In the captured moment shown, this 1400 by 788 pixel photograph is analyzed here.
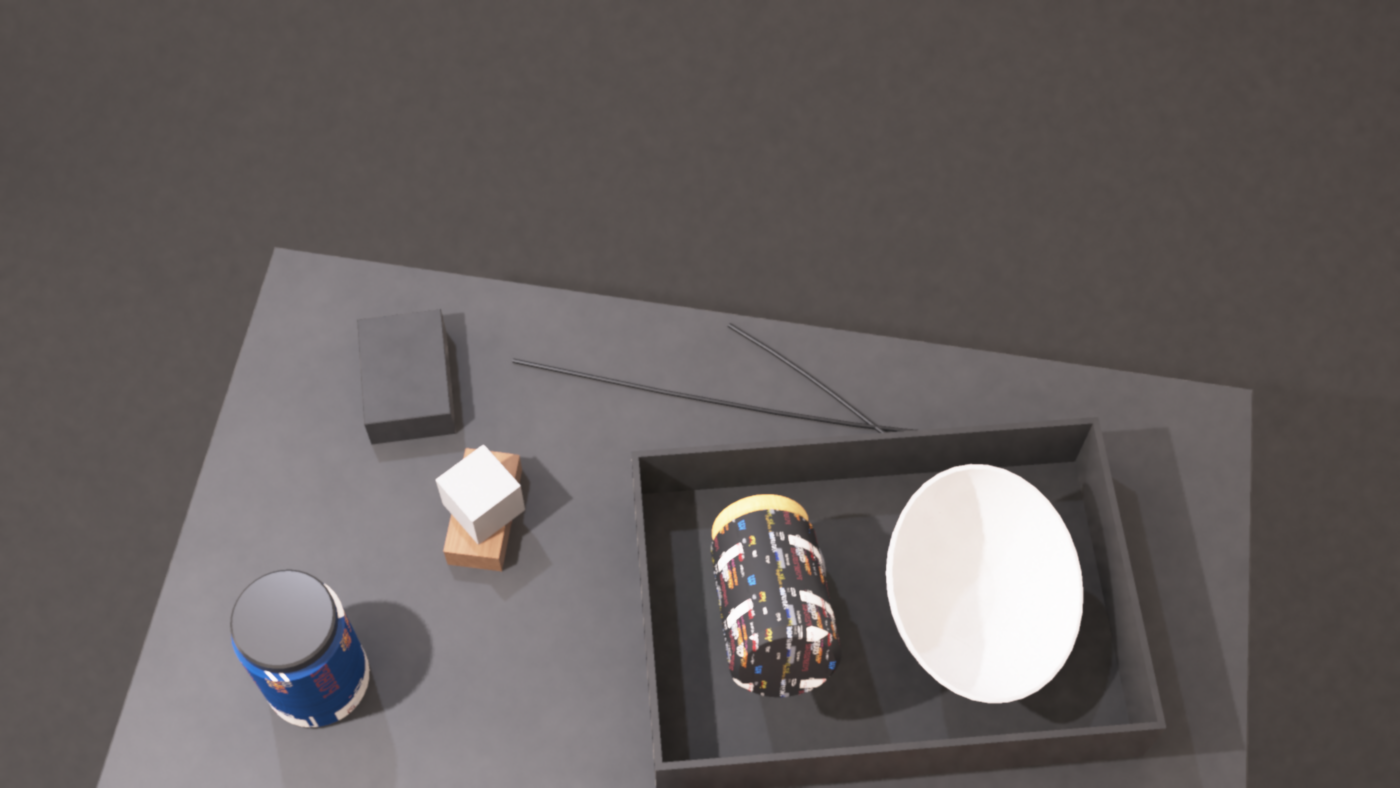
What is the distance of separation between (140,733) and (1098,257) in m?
1.51

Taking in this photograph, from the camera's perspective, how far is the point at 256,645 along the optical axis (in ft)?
4.04

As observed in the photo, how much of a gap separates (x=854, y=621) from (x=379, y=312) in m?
0.50

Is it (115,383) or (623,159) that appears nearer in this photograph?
(115,383)

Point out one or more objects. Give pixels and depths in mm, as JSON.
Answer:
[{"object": "block", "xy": [481, 494], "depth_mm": 1357}]

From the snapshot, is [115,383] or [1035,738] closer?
[1035,738]

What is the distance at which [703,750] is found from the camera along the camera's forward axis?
4.384 ft

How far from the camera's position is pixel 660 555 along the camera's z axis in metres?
1.41

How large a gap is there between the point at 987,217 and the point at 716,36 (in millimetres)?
496

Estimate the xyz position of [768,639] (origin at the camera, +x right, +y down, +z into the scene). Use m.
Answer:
(0.049, 0.175, 1.225)

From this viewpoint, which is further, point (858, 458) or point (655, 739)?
point (858, 458)

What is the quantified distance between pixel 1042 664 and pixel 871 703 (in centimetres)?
13.7

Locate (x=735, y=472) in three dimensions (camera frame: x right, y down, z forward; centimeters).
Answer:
(2.9, 6.5, 141.6)

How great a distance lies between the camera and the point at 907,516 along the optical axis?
1.30m

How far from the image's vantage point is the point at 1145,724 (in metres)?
1.27

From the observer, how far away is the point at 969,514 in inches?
53.13

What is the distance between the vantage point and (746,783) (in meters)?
1.31

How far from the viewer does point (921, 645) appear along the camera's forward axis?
4.270 ft
